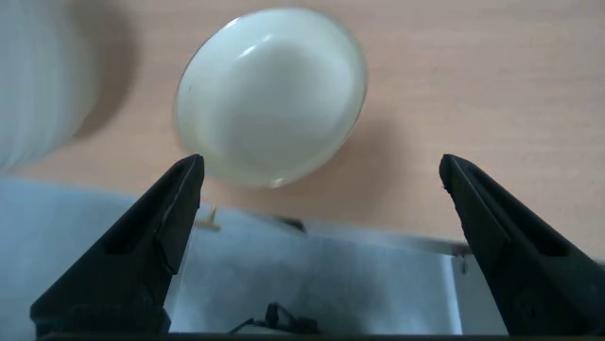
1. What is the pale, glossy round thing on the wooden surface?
It looks like a white plate or shallow bowl.
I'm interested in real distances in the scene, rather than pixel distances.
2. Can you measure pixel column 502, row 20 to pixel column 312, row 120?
Approx. 0.185 m.
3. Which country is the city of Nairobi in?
Kenya
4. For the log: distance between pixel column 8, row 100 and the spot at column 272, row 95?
Approx. 0.235 m.
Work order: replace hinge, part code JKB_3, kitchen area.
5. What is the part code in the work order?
The part code is JKB_3.
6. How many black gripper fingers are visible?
Two fingers
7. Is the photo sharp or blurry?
Blurry
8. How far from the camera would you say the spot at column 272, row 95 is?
Approx. 0.272 m.
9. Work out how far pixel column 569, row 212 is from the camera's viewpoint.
Approx. 0.199 m.
